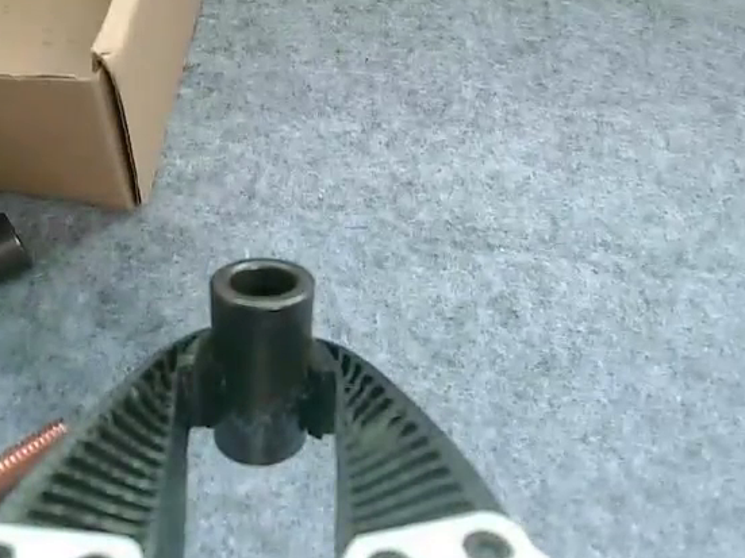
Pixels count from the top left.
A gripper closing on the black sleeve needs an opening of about 21 mm.
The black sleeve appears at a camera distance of 103 mm.
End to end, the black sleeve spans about 38 mm.
